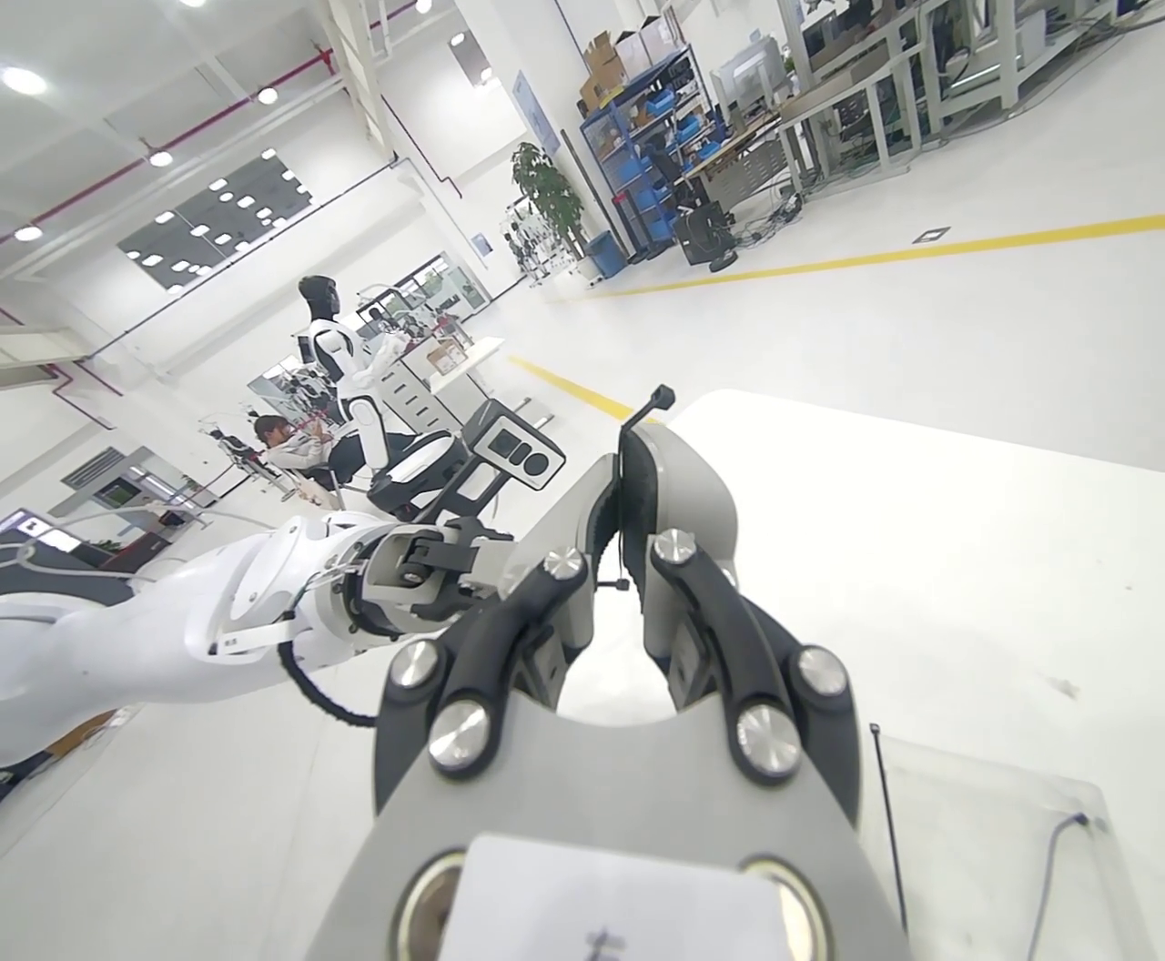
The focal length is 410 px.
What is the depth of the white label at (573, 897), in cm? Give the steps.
True size ≈ 3.4 cm
Edge pixels: (456, 897), (779, 897)
Size in the image = 779 − 456 = 323 px
Depth = focal length × true size / size in the image = 410 × 3.4 / 323 = 4.3 cm
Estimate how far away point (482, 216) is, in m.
6.039
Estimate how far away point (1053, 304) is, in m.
1.354
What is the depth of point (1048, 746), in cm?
22.2
